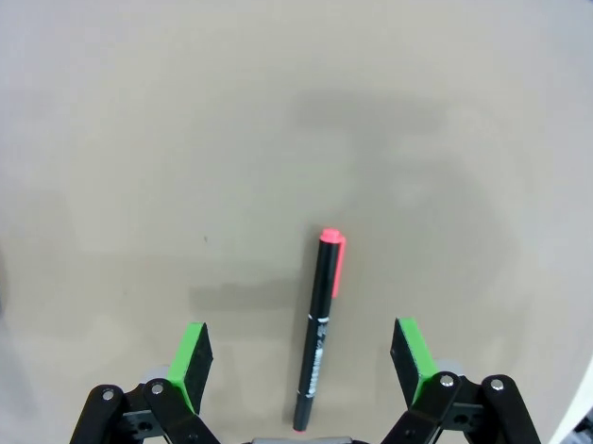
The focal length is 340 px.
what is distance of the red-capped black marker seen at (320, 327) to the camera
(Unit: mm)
181 mm
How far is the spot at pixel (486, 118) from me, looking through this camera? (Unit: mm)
175 mm
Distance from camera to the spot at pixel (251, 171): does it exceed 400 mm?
no
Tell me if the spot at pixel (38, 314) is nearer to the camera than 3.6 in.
no
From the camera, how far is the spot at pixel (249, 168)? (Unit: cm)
18 cm
